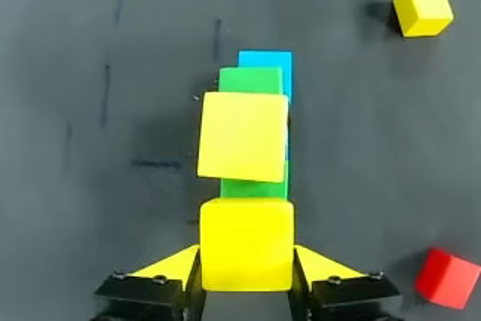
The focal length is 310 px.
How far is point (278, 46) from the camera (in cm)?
20.5
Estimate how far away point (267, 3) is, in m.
0.21
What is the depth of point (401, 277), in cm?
17.5
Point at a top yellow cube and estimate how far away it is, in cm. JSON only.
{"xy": [420, 2], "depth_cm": 16.7}
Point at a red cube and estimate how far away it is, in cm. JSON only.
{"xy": [447, 280], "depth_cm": 14.5}
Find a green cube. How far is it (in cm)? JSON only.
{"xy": [233, 79], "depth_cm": 14.4}
